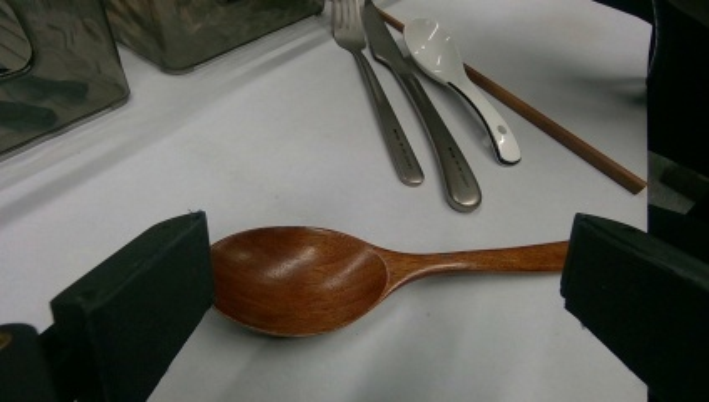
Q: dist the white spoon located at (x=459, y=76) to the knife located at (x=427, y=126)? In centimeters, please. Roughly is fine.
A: That's roughly 6 centimeters.
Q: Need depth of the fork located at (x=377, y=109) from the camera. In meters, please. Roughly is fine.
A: It's 0.22 meters away.
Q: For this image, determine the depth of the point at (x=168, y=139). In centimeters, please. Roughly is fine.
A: Maybe 17 centimeters.
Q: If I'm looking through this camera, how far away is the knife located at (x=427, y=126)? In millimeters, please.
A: Depth: 212 millimeters.
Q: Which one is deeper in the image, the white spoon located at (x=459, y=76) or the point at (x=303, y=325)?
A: the white spoon located at (x=459, y=76)
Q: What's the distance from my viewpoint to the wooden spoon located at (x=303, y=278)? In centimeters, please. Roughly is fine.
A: 12 centimeters.
